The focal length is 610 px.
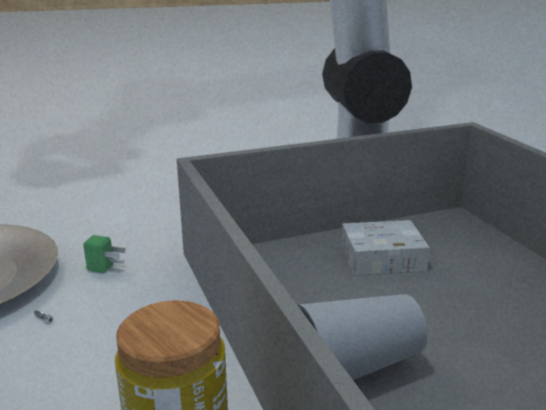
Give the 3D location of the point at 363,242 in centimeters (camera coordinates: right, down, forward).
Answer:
(10.1, 4.1, 68.3)

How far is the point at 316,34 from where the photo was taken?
7.554 feet

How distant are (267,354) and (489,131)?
47.0 centimetres

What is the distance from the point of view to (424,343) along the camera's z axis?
1.672 ft

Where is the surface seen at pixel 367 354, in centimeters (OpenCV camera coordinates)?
(7.4, 11.8, 48.2)

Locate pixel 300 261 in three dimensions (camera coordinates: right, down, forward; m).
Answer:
(0.032, 0.065, 0.707)

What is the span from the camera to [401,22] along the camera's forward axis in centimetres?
261.3

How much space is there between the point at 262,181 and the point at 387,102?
194 millimetres

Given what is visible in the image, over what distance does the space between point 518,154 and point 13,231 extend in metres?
0.616

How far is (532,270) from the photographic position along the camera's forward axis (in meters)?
0.684

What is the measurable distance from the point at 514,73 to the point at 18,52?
1.497 meters

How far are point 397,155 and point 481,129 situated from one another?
11.5 centimetres

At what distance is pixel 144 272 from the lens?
2.280 feet

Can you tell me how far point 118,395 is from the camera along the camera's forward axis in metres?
0.510

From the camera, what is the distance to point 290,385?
41.5 centimetres

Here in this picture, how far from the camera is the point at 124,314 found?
0.618 meters

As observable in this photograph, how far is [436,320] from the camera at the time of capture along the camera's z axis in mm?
597
